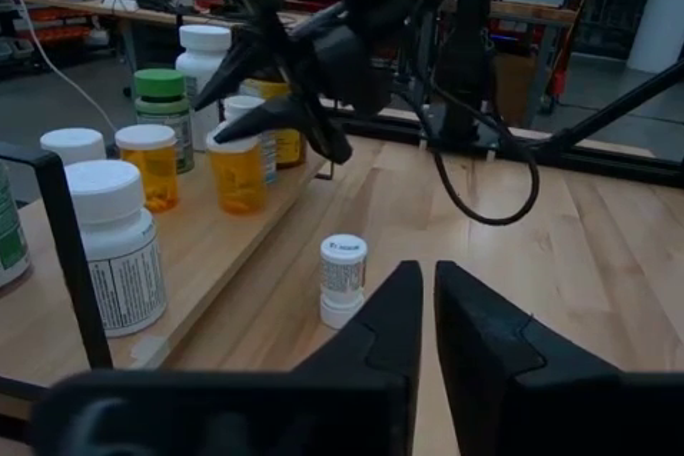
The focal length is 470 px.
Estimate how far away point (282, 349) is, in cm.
33.6
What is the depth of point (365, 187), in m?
0.592
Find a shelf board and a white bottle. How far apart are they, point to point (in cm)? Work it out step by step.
Shelf board: at (9, 338), depth ≈ 26.3 cm
White bottle: at (105, 180), depth ≈ 24.3 cm
Offset across the image ≈ 11.2 cm
Depth offset = 26.3 - 24.3 = 2.0 cm
Distance = √(offset across the image² + depth offset²) = √(11.2² + 2.0²) = 11.4 cm
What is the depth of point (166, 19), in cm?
220.2
